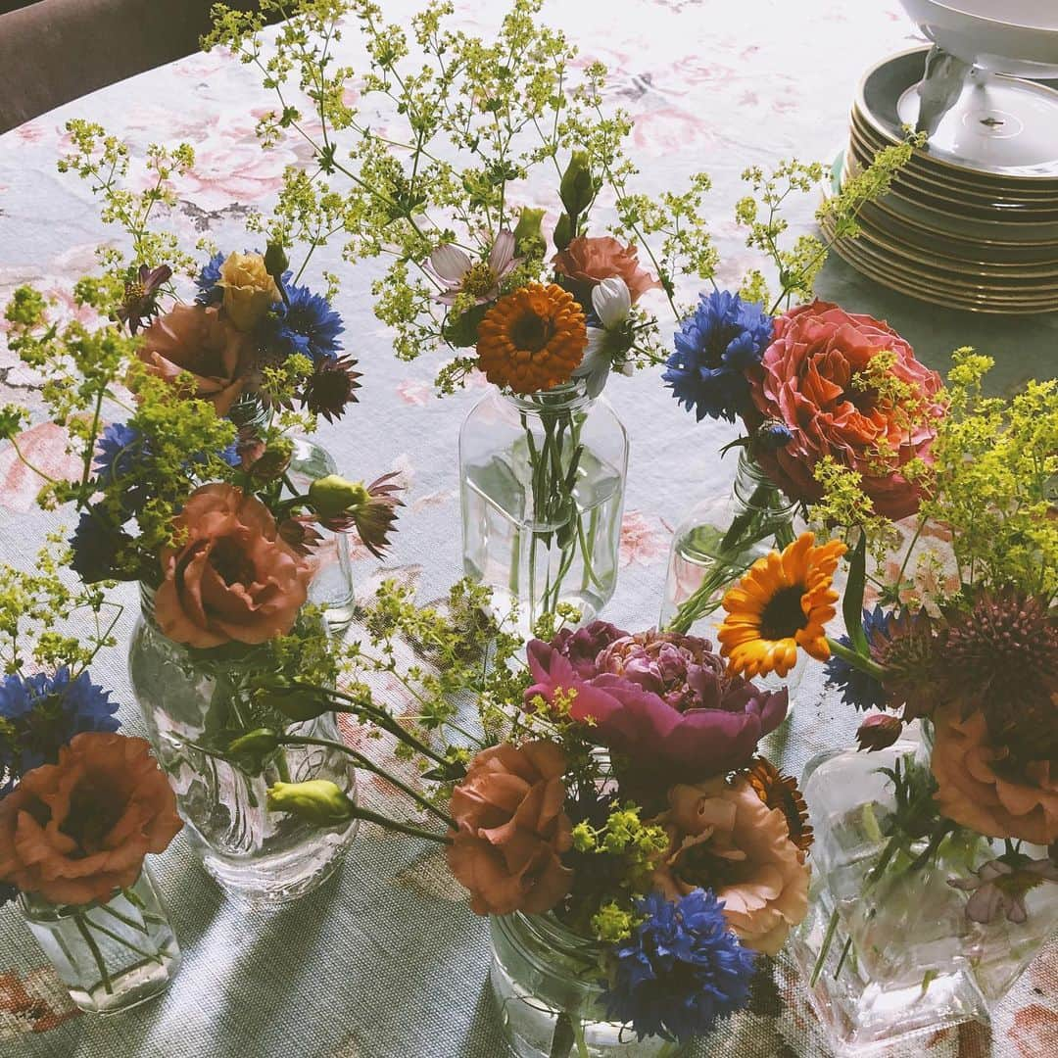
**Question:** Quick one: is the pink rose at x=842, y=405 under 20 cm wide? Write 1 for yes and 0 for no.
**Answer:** 1

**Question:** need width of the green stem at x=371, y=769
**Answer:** around 0.3 cm

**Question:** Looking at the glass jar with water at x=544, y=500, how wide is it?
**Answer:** around 8.4 cm

